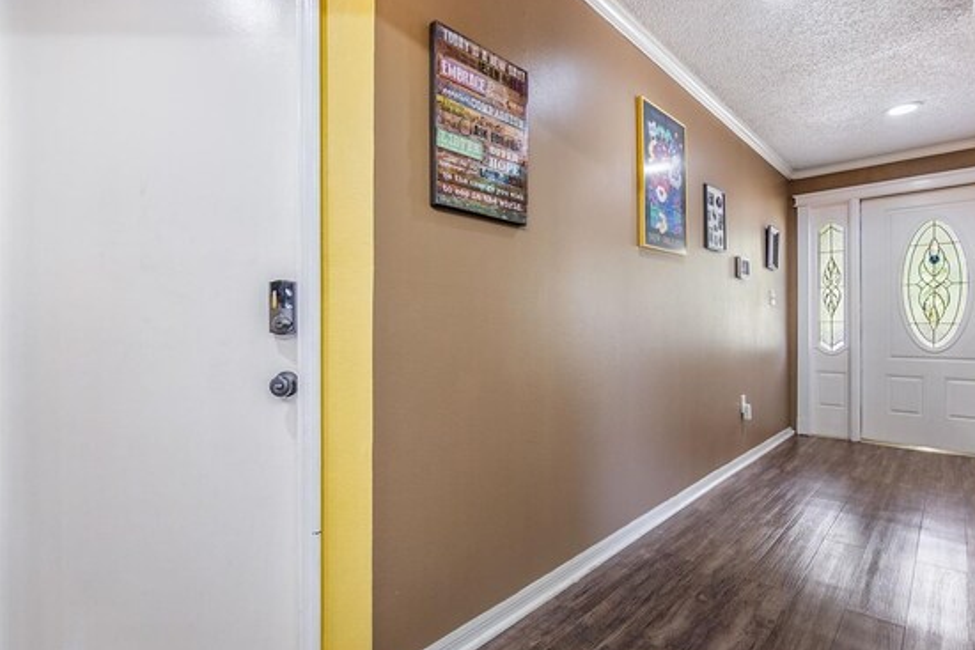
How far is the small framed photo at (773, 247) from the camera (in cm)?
389.6
